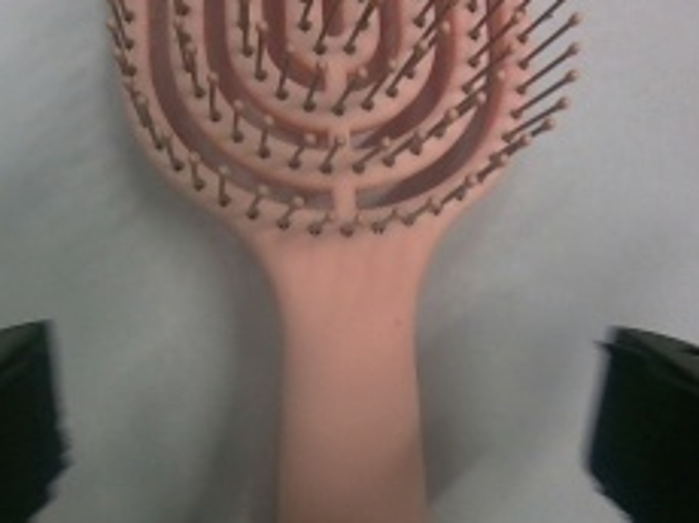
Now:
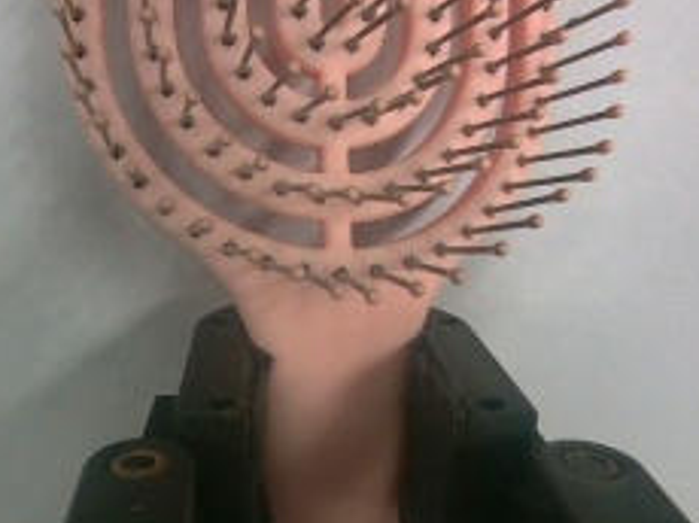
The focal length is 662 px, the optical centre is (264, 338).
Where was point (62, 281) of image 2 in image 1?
[77, 235]
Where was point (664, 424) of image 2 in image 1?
hidden
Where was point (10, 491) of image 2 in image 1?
hidden
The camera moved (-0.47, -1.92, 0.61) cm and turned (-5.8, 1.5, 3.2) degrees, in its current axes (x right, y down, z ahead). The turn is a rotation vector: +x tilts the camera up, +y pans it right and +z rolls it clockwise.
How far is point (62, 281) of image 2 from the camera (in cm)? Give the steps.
Same point in image 1: (77, 235)
Lens distortion: small
Without the rotation = (77, 235) rotated by (5.8, -1.5, -3.2) degrees = (47, 175)
Disparity in y = 175 − 281 = -106 px
Pixels from centre = 175 − 338 = -163 px
Depth = (focal length × move down − pixels from centre × move ahead) / disparity = (662 × (-1.92) − (-163) × 0.61) / (-106) = (-1271.04 − (-99.43)) / (-106) = -1171.61 / (-106) = 11.1 cm
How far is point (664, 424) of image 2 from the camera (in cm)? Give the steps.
Same point in image 1: hidden, so can't triangulate
Estimated depth ≈ 12.2 cm
